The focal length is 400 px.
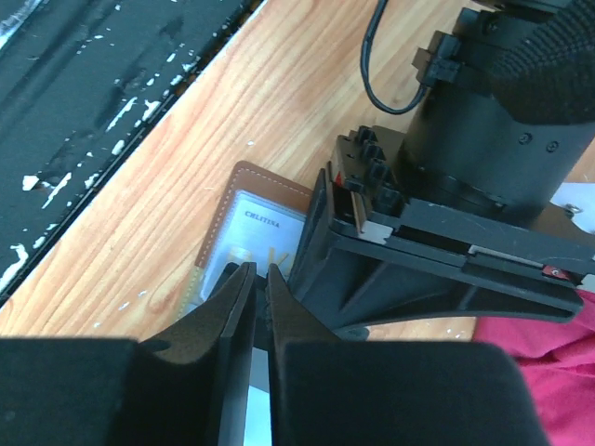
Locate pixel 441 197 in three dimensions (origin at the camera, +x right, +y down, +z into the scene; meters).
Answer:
(0.046, -0.008, 0.133)

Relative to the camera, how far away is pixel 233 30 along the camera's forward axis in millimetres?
184

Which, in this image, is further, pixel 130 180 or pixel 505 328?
pixel 505 328

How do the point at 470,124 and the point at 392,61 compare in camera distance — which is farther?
the point at 392,61

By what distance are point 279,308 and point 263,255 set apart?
102 millimetres

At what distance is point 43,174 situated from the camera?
0.572 ft

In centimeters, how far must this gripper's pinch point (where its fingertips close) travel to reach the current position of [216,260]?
5.6

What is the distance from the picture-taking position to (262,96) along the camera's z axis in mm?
192

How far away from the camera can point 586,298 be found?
0.682 ft

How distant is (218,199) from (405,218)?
100 millimetres

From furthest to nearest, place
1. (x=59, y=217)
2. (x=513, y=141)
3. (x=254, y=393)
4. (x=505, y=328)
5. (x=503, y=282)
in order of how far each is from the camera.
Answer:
1. (x=505, y=328)
2. (x=254, y=393)
3. (x=59, y=217)
4. (x=503, y=282)
5. (x=513, y=141)

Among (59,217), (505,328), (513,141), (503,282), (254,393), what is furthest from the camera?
(505,328)

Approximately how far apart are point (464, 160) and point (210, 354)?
106 mm

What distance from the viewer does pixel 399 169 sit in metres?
0.14

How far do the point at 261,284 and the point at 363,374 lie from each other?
170 millimetres

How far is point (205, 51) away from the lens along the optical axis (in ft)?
0.60

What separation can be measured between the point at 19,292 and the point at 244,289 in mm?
134

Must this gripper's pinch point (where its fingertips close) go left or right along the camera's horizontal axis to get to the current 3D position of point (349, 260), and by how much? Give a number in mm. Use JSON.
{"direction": "right", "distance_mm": 35}

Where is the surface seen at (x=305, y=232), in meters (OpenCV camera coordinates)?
(0.003, 0.005, 0.190)

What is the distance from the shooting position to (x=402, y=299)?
174mm

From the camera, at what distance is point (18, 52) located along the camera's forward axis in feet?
0.53

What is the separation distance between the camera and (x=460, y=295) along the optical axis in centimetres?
16.2

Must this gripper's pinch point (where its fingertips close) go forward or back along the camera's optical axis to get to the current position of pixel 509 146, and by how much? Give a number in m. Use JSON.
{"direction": "back", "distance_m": 0.021}

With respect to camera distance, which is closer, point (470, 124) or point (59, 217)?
point (470, 124)

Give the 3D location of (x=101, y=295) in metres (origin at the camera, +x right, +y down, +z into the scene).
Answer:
(-0.097, 0.036, 0.192)

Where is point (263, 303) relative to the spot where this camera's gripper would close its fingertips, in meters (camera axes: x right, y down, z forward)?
(-0.003, 0.022, 0.052)

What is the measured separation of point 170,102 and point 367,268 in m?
0.12
